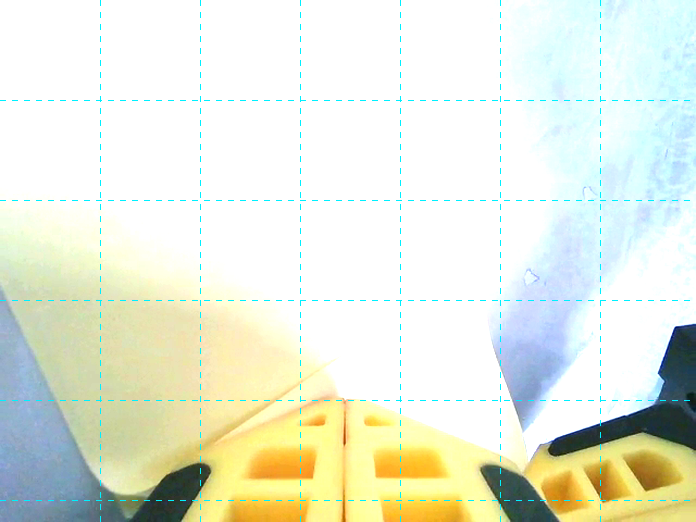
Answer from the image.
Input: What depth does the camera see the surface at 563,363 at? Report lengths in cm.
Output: 19.0cm, roughly.
